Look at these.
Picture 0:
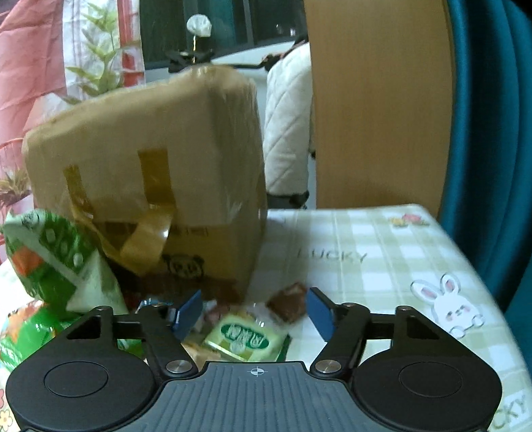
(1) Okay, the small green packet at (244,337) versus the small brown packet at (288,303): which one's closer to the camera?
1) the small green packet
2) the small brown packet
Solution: 1) the small green packet
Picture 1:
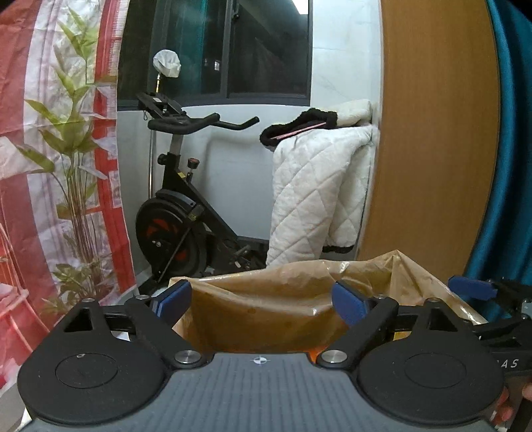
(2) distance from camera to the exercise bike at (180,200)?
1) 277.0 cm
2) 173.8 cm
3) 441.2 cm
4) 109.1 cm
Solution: 4) 109.1 cm
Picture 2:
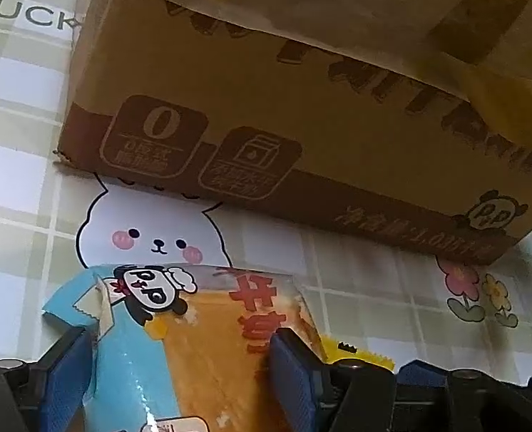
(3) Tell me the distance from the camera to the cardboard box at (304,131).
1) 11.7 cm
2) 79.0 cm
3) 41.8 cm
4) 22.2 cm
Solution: 4) 22.2 cm
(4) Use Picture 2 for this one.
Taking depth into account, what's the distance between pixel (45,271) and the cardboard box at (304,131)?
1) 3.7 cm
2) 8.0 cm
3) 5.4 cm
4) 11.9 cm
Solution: 4) 11.9 cm
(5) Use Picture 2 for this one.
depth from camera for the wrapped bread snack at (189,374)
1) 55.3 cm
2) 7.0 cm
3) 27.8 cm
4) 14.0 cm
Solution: 4) 14.0 cm
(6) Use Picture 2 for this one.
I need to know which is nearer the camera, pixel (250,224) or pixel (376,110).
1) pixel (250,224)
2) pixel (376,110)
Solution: 2) pixel (376,110)
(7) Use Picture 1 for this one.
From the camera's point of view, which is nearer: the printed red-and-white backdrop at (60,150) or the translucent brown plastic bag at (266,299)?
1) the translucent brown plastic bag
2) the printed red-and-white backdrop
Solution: 1) the translucent brown plastic bag
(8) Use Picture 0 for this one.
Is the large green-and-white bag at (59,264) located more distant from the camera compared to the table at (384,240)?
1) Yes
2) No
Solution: 2) No
